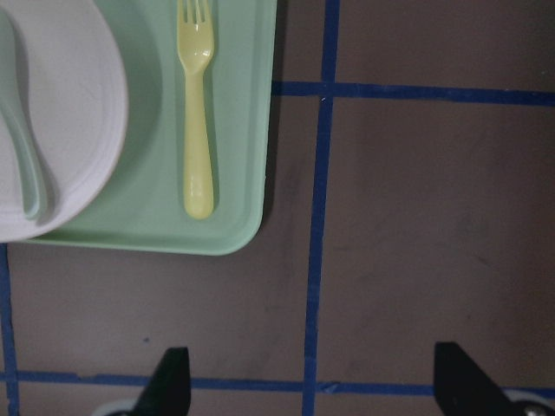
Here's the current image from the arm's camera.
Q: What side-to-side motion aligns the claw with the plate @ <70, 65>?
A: That's 15.7 centimeters left.
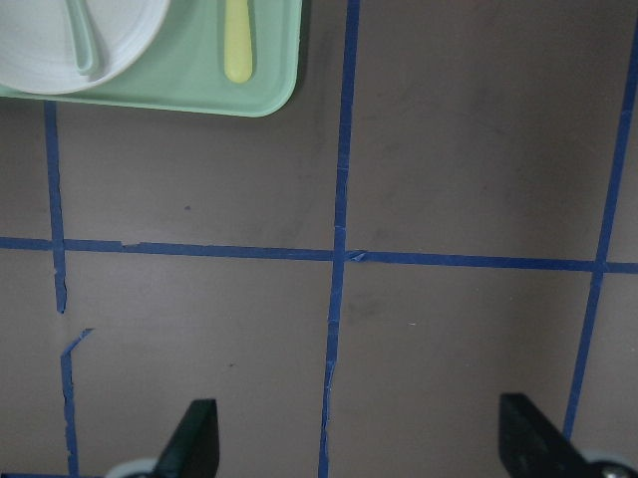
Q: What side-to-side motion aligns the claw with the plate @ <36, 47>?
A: That's 23.3 centimeters left.
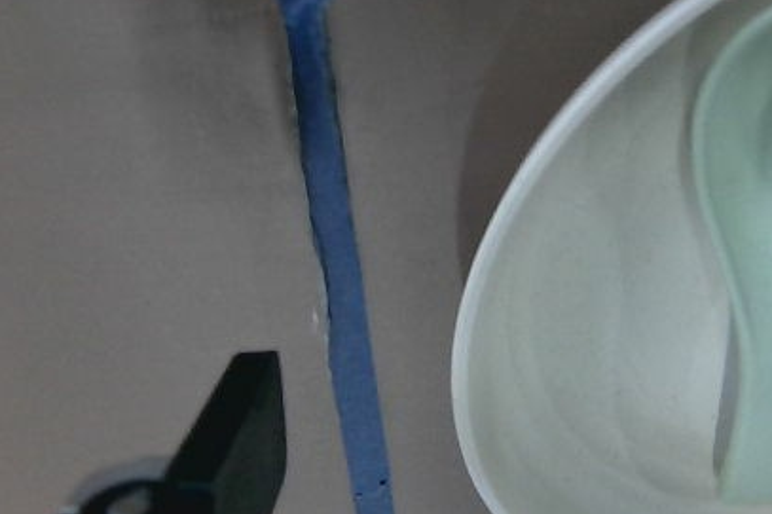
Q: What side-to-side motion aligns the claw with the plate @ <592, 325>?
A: That's 1.3 centimeters right.
